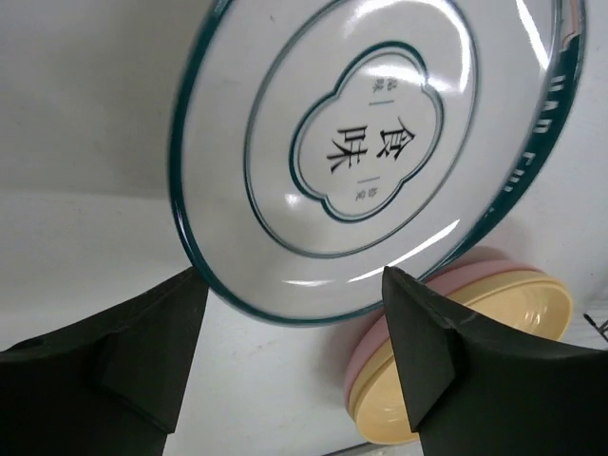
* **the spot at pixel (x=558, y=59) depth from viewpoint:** 17.3 cm
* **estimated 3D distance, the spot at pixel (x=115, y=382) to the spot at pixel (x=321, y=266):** 13.4 cm
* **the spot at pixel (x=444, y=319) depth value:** 8.9 cm
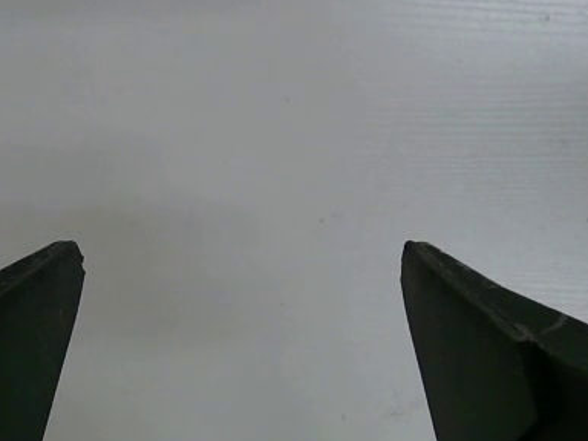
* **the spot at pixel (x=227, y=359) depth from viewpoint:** 36.7 cm
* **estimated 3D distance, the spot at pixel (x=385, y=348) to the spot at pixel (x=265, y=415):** 8.5 cm
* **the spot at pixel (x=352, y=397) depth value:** 37.2 cm
